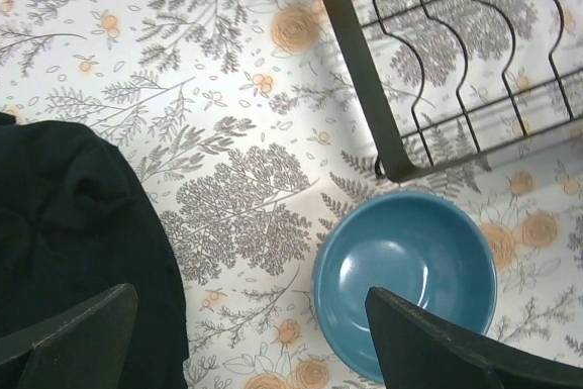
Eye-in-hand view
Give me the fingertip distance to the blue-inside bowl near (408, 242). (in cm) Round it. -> It measures 16 centimeters.
